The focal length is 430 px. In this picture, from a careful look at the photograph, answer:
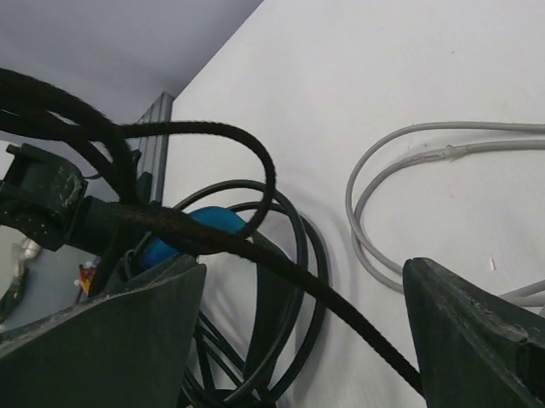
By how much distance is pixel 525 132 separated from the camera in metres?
0.209

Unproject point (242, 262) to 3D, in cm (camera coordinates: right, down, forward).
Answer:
(-2.3, 4.7, 34.7)

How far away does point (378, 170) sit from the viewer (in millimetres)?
276

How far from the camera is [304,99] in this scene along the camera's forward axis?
0.389 metres

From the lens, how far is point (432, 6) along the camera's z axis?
311 millimetres

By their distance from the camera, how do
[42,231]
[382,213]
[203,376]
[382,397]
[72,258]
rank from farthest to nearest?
[72,258] → [42,231] → [203,376] → [382,213] → [382,397]

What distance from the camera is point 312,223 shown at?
0.303m

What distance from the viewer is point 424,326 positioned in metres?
0.122

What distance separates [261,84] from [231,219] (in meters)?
0.226

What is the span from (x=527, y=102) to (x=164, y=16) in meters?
0.560

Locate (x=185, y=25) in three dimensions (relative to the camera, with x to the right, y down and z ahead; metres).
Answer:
(-0.126, -0.264, 0.654)

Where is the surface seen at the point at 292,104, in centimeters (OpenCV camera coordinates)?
(1.9, -9.2, 40.1)

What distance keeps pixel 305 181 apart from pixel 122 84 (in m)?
0.494

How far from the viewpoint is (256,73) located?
49.6cm

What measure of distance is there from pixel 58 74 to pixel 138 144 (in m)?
0.156

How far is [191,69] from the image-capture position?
704 mm

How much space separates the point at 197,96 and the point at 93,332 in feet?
1.837

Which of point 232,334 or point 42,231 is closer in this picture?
point 232,334

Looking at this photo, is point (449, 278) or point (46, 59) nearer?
point (449, 278)

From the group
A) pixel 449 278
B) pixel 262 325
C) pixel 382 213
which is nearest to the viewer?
pixel 449 278

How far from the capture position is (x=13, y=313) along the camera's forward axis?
33.25 inches

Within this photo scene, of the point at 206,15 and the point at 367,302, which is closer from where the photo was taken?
the point at 367,302

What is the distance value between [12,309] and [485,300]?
3.132 feet
